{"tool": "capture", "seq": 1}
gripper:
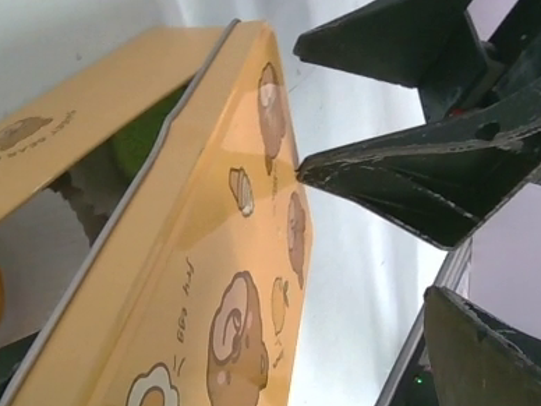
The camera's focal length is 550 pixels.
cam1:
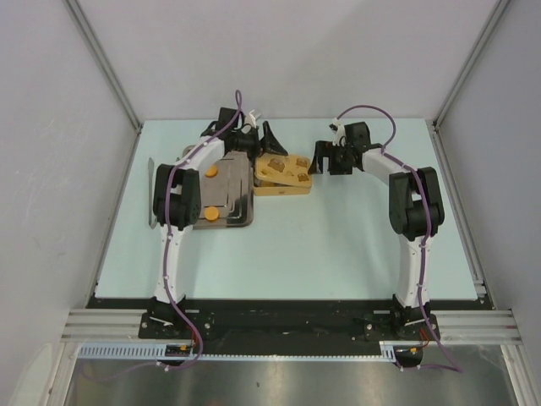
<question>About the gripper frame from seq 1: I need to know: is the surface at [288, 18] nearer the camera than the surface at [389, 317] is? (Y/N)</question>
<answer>Y</answer>
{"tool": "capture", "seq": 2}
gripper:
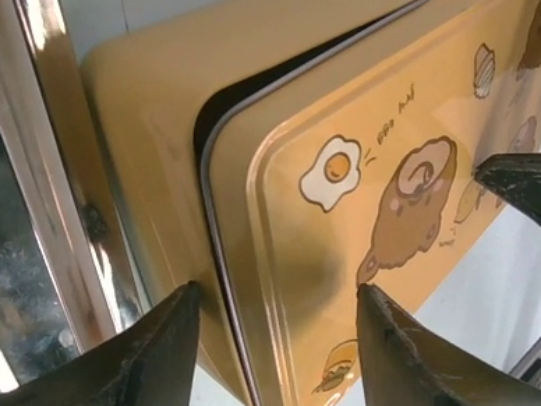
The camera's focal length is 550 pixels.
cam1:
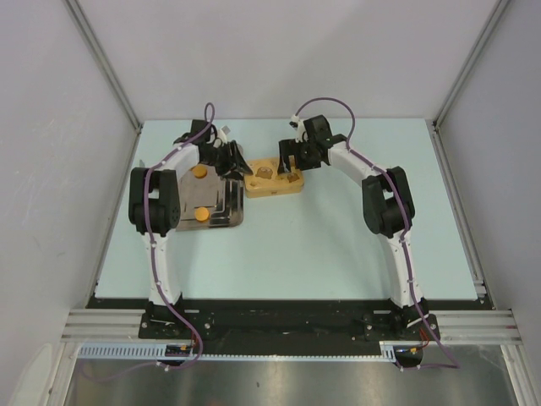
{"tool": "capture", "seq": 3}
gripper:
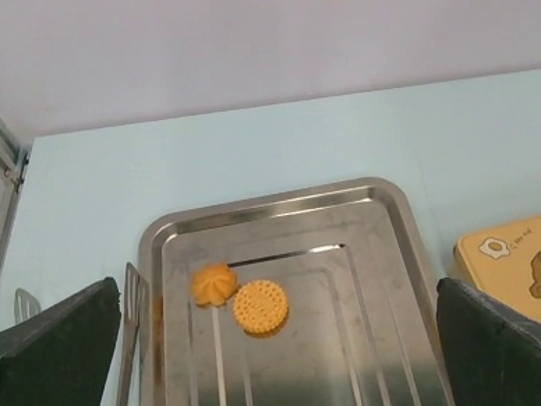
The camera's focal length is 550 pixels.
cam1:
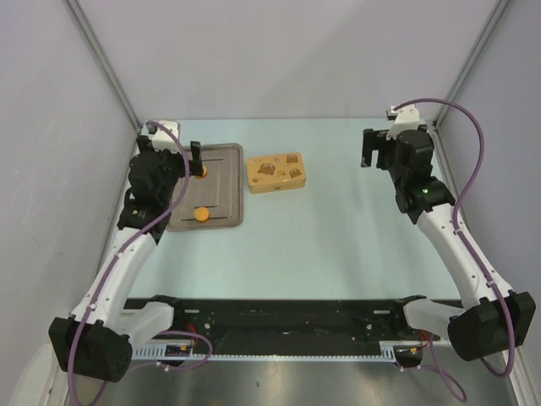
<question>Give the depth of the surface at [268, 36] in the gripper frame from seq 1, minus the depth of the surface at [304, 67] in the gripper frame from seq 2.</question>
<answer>72 mm</answer>
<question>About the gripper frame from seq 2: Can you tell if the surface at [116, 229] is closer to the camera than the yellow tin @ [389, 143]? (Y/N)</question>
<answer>N</answer>
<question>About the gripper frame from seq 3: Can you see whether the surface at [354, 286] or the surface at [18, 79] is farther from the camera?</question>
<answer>The surface at [18, 79]</answer>
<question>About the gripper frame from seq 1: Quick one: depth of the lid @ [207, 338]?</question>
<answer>129 mm</answer>
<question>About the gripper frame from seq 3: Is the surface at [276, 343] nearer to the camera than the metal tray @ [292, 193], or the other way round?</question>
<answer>The surface at [276, 343]</answer>
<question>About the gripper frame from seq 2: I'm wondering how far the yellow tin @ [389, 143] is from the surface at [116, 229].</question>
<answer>83 mm</answer>
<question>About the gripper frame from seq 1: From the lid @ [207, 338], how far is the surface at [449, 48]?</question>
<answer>233 mm</answer>
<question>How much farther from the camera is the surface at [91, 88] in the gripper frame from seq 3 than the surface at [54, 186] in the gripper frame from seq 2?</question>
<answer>460 mm</answer>
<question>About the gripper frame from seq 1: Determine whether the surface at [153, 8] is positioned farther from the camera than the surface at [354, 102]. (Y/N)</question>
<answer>N</answer>
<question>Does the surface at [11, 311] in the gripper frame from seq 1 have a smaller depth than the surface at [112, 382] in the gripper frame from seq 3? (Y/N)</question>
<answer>Y</answer>
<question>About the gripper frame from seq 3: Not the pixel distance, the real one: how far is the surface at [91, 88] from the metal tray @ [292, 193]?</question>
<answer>256 mm</answer>
